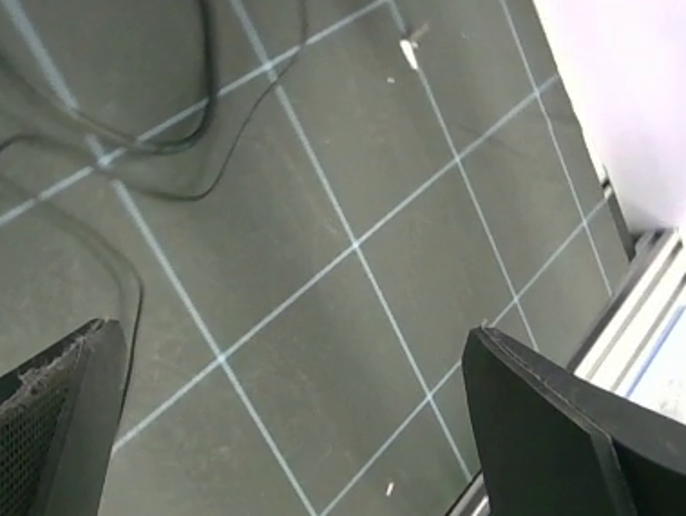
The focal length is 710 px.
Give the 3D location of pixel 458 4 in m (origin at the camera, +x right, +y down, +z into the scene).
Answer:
(0.075, -0.164, 0.463)

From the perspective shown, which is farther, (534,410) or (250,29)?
(250,29)

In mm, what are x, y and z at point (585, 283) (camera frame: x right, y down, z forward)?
(185, 19, 551)

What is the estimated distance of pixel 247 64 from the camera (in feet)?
1.172

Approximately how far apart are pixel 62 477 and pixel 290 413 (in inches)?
10.45

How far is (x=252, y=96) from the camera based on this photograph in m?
0.358

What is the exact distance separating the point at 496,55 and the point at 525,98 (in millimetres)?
40

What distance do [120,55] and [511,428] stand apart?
0.261 metres

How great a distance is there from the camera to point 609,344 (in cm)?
56.1

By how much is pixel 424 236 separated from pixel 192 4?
0.191 meters

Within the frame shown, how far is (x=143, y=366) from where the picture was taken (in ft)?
1.045

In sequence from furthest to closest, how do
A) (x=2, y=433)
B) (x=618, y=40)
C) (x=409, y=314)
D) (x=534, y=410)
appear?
(x=618, y=40)
(x=409, y=314)
(x=534, y=410)
(x=2, y=433)

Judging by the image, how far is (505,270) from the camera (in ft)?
1.598

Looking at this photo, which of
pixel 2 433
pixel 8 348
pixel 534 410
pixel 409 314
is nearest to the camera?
pixel 2 433

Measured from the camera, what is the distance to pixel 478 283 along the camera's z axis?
469 mm

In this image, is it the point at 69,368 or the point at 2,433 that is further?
the point at 69,368

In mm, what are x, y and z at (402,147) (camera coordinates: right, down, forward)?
(35, -66, 427)

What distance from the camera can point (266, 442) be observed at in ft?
1.182

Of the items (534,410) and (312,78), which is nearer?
(534,410)

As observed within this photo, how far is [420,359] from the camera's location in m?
0.433

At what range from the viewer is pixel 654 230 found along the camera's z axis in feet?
2.164

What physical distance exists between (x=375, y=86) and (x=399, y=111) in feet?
0.073

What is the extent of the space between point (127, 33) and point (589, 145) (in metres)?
0.375
